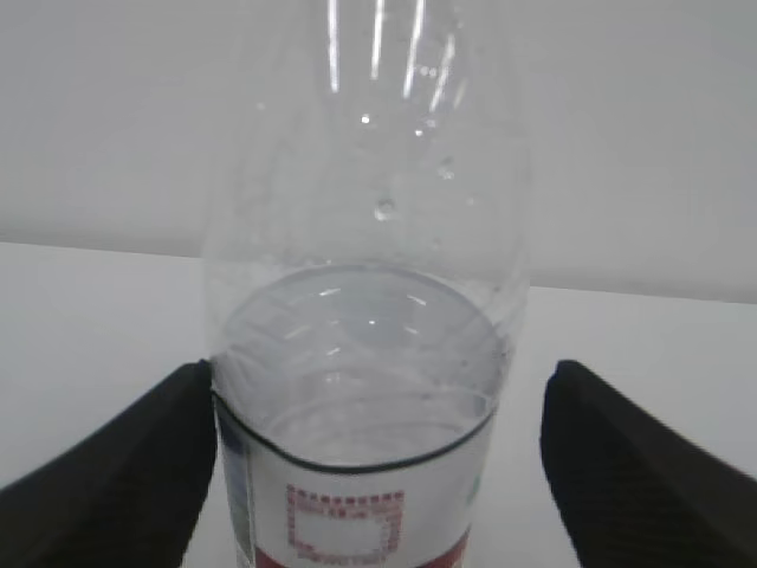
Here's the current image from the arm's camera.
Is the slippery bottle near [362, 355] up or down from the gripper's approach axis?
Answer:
Down
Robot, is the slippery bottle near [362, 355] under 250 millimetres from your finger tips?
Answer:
Yes
